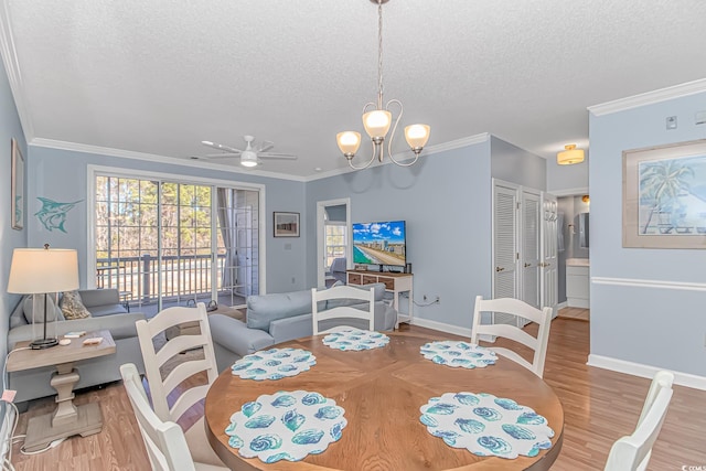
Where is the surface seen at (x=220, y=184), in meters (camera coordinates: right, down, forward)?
(-2.29, -0.87, 6.04)

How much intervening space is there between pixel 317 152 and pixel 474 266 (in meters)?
2.71

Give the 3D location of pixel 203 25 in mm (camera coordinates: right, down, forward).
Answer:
(-874, -1226, 2053)

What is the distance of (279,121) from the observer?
3.75 meters

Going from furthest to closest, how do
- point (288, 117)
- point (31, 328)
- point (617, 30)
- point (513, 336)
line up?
point (288, 117)
point (31, 328)
point (617, 30)
point (513, 336)

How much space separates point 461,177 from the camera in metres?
4.56

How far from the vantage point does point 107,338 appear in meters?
2.58

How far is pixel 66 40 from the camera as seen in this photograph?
2.18m

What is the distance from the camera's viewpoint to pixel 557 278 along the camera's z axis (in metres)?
5.99

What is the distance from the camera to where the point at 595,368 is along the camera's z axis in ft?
10.9

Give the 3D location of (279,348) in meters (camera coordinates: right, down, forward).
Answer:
(-0.36, 0.55, 1.73)

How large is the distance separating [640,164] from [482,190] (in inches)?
60.6

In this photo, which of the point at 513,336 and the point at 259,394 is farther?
the point at 513,336

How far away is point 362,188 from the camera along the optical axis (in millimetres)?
5980

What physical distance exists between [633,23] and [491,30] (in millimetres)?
812

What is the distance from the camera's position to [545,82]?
2846 millimetres

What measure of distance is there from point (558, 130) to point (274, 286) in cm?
513

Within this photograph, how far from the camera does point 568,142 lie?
4699mm

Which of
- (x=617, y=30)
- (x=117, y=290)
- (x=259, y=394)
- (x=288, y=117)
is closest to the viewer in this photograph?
(x=259, y=394)

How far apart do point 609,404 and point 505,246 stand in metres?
2.28

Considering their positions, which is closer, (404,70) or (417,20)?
(417,20)

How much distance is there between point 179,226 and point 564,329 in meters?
5.95
